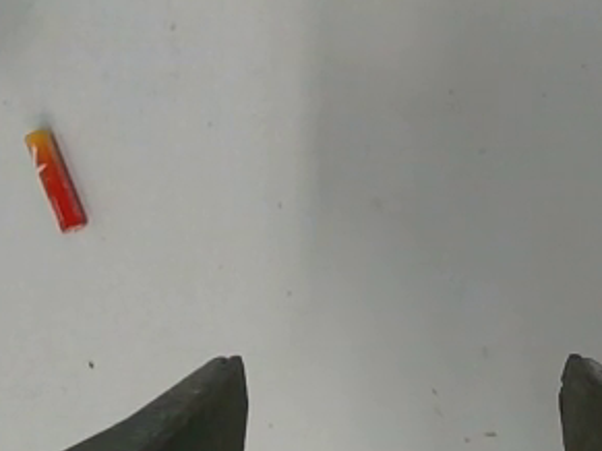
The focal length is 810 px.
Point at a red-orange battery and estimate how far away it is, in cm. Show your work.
Location: (42, 145)
Edges: (36, 130), (75, 228)
Span in the image = sqrt((75 - 36)**2 + (228 - 130)**2) = 105 px
True span ~ 4.4 cm
Distance = focal length * true span / span in the image = 810 * 4.4 / 105 = 33.9 cm
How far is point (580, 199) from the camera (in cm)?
26.5
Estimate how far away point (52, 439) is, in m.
0.360
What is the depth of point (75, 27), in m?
0.324
